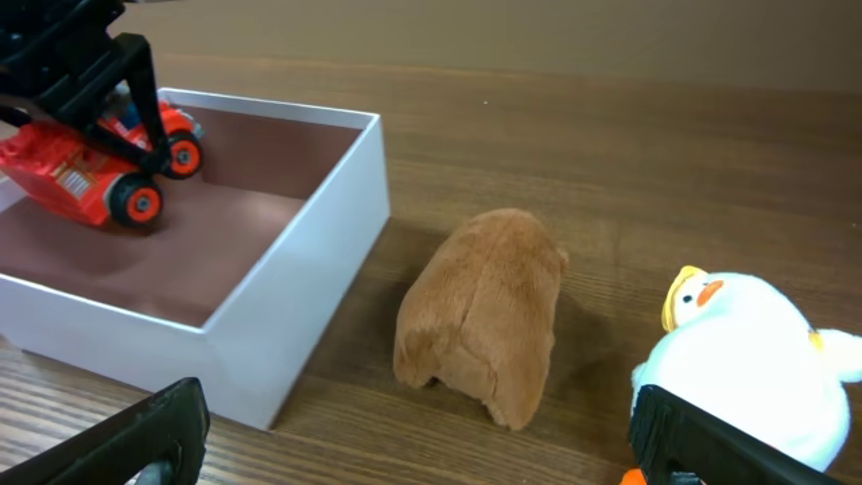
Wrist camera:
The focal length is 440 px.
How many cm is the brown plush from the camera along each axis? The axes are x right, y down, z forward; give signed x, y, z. [2.1, 4.2, 19.5]
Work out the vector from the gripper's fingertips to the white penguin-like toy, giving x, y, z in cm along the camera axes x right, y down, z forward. [13.0, 1.5, 7.5]
